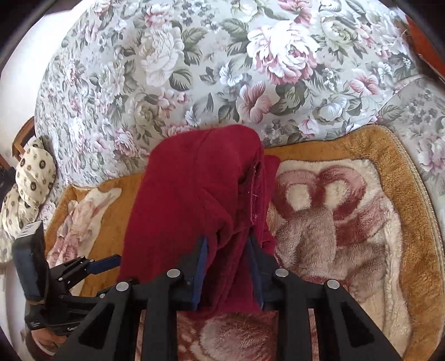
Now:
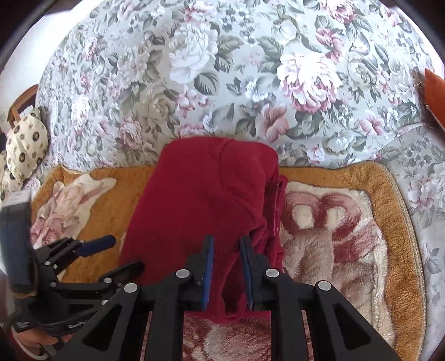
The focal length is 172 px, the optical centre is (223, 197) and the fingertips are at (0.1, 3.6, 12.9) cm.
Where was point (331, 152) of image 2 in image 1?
[324, 121]
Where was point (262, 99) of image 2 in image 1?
[238, 82]
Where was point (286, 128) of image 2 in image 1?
[269, 106]
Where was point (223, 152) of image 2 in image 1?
[201, 144]
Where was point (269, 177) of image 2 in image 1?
[248, 161]
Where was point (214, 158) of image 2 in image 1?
[193, 153]
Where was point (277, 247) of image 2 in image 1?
[262, 236]
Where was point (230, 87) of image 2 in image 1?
[204, 78]
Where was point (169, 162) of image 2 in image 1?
[155, 164]
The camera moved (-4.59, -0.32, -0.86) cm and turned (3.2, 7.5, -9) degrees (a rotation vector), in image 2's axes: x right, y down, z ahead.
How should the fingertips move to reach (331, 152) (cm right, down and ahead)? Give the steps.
In image 1: (324, 121)
Lens distortion: large, but it mostly cancels out here
Without the rotation = (324, 121) rotated by (-3.2, -7.5, 9) degrees = (303, 150)
Shift in x = 303 − 331 = -28 px
Pixels from centre = 303 − 223 = 80 px
Depth = (focal length × move right − pixels from centre × move ahead) ÷ shift = (172 × (-4.59) − 80 × (-0.86)) ÷ (-28) = (-789.48 − (-68.8)) ÷ (-28) = -720.68 ÷ (-28) = 25.7 cm
Right of the camera ≈ 19.2 cm
Down from the camera ≈ -8.1 cm
Offset = (right, down, depth) − fingertips = (19.2, -8.1, 25.7) − (0.1, 3.6, 12.9) = (19.1, -11.7, 12.8) cm
Is that point where the fingertips would close? no
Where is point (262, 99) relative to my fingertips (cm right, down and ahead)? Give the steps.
In image 1: (238, 82)
Lens distortion: large, but it mostly cancels out here
Without the rotation = (238, 82) rotated by (-3.2, -7.5, 9) degrees = (232, 98)
Shift in x = 232 − 262 = -30 px
Pixels from centre = 232 − 223 = 9 px
Depth = (focal length × move right − pixels from centre × move ahead) ÷ shift = (172 × (-4.59) − 9 × (-0.86)) ÷ (-30) = (-789.48 − (-7.74)) ÷ (-30) = -781.74 ÷ (-30) = 26.1 cm
Right of the camera ≈ 6.7 cm
Down from the camera ≈ -17.1 cm
Offset = (right, down, depth) − fingertips = (6.7, -17.1, 26.1) − (0.1, 3.6, 12.9) = (6.6, -20.7, 13.2) cm
Is that point where the fingertips would close? no
